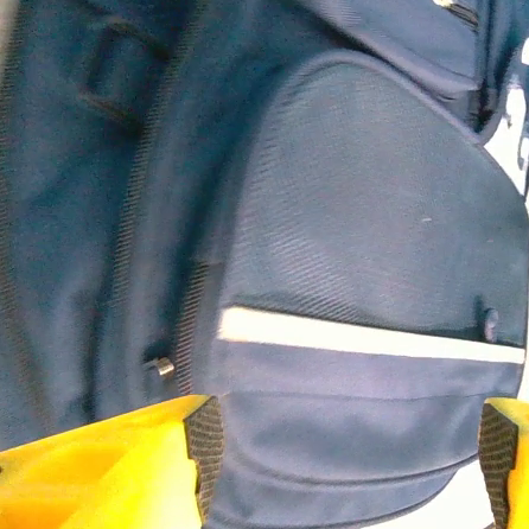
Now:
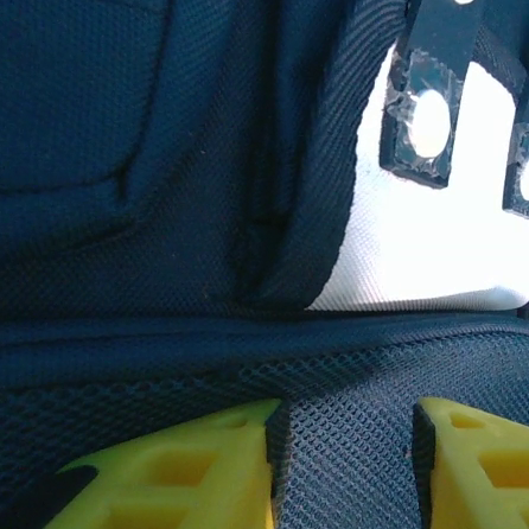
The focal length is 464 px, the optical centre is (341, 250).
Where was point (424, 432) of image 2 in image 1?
on the gripper
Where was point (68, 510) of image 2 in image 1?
on the gripper
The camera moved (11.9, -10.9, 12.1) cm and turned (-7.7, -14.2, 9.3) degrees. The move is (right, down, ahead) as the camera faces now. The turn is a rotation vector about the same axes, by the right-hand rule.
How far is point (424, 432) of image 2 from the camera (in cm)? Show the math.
Match in image 1: it moves with the camera, so can't triangulate
Estimated depth ≈ 8.1 cm
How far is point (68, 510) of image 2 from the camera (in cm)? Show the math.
Match in image 1: it moves with the camera, so can't triangulate
Estimated depth ≈ 5.5 cm
